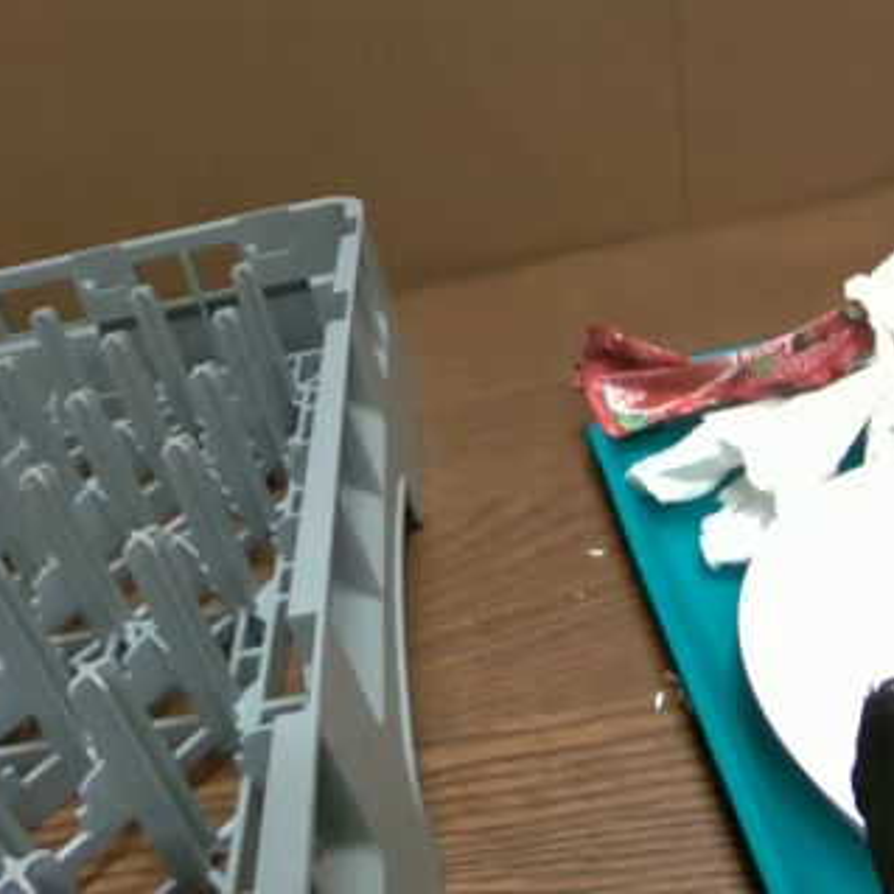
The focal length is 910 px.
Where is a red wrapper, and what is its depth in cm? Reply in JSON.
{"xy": [651, 388], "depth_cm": 40.5}
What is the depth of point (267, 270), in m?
0.507
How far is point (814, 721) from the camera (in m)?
0.249
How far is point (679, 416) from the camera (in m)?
0.396
